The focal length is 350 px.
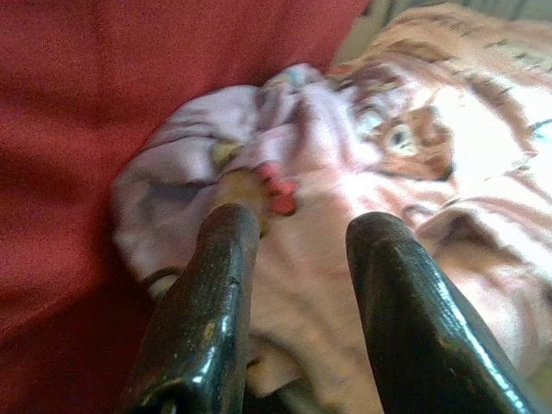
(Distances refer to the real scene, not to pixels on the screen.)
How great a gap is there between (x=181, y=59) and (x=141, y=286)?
0.213m

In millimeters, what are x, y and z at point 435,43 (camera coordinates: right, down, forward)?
(437, -452, 938)

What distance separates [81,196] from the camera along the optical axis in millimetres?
290

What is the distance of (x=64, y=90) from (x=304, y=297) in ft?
0.744

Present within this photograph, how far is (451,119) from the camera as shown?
1.884 feet

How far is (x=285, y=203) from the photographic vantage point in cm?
29.8

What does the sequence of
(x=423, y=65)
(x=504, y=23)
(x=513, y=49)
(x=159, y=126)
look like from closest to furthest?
(x=159, y=126)
(x=423, y=65)
(x=513, y=49)
(x=504, y=23)

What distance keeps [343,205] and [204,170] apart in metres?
0.138

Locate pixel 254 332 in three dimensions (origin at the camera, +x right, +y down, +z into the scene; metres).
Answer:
(-0.017, 0.103, 0.289)

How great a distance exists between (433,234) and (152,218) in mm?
265

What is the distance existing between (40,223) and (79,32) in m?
0.141

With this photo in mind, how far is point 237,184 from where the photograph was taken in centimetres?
31.4

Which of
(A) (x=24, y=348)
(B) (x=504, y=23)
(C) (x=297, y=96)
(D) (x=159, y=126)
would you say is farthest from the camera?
(B) (x=504, y=23)

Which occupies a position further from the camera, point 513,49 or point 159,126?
point 513,49

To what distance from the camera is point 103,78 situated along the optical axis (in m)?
0.233

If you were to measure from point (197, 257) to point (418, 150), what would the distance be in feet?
1.630

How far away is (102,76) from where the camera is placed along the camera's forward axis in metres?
0.231

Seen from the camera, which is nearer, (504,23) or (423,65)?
(423,65)

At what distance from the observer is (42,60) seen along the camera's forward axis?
187 millimetres

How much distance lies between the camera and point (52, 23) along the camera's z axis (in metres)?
0.180

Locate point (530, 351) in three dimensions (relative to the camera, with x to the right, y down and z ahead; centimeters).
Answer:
(19.7, 11.0, 26.5)

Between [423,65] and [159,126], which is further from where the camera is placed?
[423,65]

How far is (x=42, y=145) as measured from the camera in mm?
219
